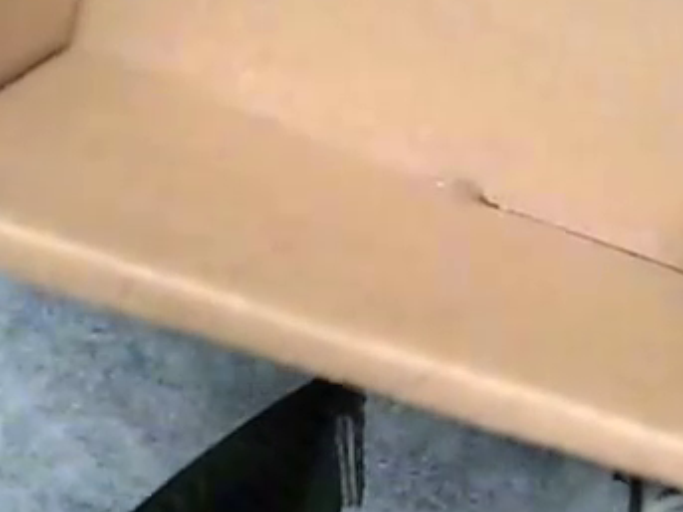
What's the range from the camera to the spot at pixel (536, 413) in centimeters?

8.9 centimetres.

Is the camera more than 9.3 centimetres away from the spot at pixel (114, 62)?

Yep.

Looking at this photo, what's the depth of the spot at pixel (249, 168) in centimeters?

11.5 centimetres.

Estimate how far from the lens the spot at pixel (138, 122) is. Report lengths in centimeters.

11.6 centimetres.

What's the distance from my viewpoint to the spot at pixel (349, 96) in centimeters?

12.6 centimetres.

Less than 24 centimetres from the camera: is that where the spot at pixel (504, 263) is?

Yep.

